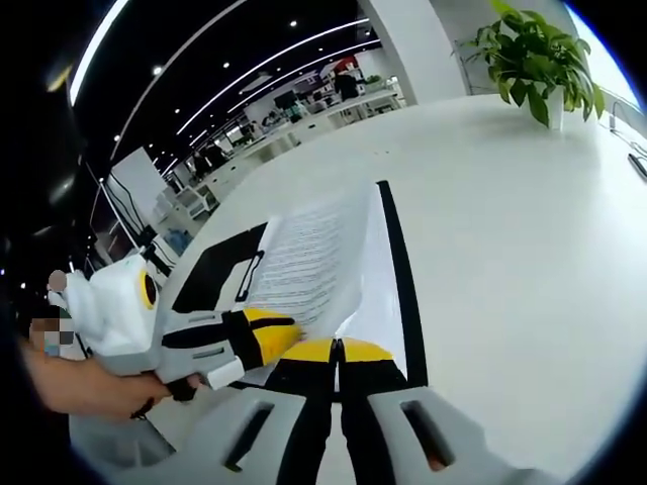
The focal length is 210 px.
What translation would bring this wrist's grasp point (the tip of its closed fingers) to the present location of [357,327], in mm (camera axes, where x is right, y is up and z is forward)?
(17, -5, 42)

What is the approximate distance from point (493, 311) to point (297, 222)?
299 mm

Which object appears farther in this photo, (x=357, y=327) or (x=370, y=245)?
(x=370, y=245)

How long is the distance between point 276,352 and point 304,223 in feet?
0.70

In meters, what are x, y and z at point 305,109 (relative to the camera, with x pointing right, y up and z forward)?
(-0.405, 2.130, 2.794)

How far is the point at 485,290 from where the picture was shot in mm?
145

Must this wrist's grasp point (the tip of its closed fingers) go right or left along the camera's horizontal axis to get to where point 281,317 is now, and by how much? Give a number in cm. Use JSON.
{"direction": "left", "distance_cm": 5.1}

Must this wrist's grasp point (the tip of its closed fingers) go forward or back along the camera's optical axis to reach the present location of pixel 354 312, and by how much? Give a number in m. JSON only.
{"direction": "forward", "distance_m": 0.053}

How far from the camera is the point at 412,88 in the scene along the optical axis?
74.40 inches

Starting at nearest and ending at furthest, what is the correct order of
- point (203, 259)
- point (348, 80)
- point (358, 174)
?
point (358, 174) → point (203, 259) → point (348, 80)

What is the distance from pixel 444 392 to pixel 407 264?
12.9 cm

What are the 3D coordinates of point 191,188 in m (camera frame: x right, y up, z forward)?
(-2.088, 0.873, 2.590)

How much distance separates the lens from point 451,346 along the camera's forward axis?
5.11 inches

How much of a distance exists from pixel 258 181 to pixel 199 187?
2714 millimetres

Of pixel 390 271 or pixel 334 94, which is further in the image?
pixel 334 94

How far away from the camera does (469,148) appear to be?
1.053ft

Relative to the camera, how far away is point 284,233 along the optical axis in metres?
0.34

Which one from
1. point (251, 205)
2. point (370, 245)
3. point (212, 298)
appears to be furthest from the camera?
point (251, 205)

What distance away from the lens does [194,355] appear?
0.394 ft

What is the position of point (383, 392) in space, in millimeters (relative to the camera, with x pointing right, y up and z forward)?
(18, -51, 60)

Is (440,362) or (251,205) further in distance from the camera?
(251,205)

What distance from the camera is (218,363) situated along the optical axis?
121mm

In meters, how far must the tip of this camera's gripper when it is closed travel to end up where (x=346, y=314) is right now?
0.06

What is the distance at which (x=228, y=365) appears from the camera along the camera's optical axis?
0.406ft

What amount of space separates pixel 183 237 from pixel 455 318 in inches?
161.74

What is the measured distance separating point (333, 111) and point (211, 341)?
8.204ft

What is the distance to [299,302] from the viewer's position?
216mm
